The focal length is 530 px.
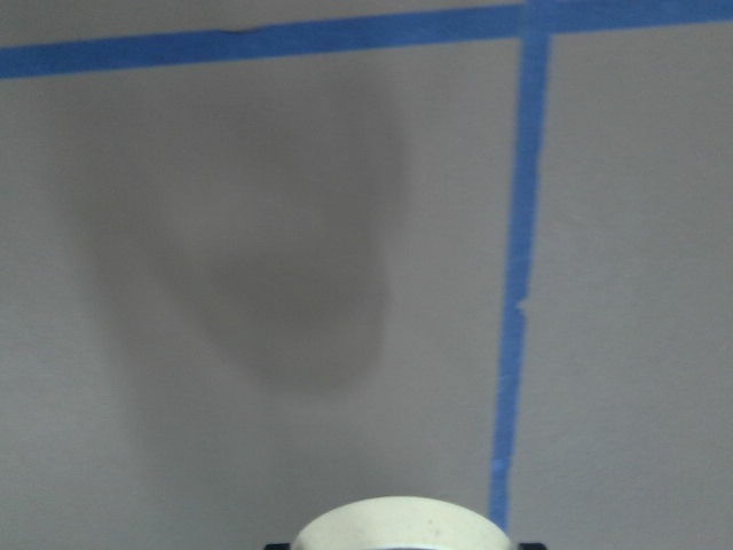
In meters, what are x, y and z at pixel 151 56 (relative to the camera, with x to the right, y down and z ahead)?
(-0.072, -0.074, 0.178)

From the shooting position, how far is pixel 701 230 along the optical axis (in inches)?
7.88

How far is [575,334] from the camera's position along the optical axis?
0.722ft

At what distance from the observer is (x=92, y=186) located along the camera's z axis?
0.197 m

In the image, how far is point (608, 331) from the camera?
0.219 metres

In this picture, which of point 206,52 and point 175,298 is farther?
point 175,298

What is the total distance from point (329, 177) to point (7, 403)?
182 mm

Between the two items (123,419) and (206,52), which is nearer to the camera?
(206,52)

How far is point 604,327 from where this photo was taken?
21.8 centimetres

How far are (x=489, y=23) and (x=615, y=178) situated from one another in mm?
71

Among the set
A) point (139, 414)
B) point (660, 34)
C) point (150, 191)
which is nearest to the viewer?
point (660, 34)

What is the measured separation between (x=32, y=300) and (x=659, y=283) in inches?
9.96

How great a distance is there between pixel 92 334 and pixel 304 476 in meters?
0.116

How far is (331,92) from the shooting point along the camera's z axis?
182 millimetres

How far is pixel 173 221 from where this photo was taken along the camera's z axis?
20.3cm

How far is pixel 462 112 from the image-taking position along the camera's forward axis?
0.184m

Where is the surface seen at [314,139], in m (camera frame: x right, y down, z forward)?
(-0.019, -0.049, 0.189)

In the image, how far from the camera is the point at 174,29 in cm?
17.5

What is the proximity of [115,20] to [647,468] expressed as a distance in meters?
0.286

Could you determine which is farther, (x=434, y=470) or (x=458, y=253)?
(x=434, y=470)

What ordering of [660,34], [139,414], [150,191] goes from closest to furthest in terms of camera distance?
[660,34] < [150,191] < [139,414]

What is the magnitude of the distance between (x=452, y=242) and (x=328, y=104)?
0.225 ft

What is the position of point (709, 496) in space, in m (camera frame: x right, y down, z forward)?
(0.166, 0.106, 0.256)
